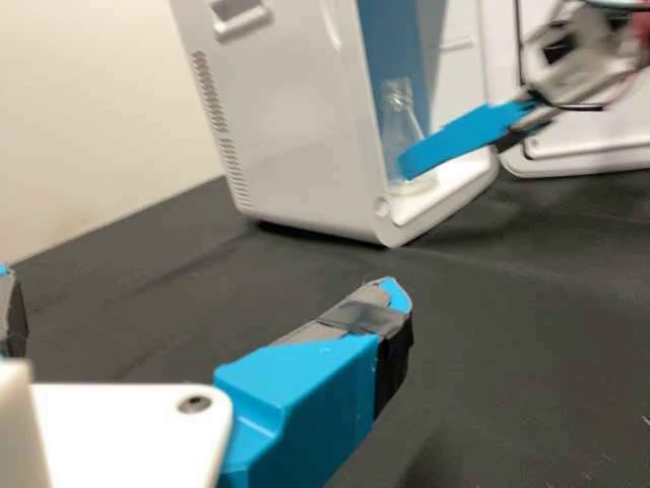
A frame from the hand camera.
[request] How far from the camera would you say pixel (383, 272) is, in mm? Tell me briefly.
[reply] Measured from the camera, pixel (383, 272) is 451mm away.
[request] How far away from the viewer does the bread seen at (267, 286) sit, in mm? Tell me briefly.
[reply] I can't find the bread in this picture.
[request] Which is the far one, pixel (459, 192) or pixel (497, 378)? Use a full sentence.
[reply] Of pixel (459, 192) and pixel (497, 378), the one with the larger depth is pixel (459, 192).
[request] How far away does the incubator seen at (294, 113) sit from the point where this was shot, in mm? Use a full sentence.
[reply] The picture puts the incubator seen at (294, 113) at a depth of 481mm.
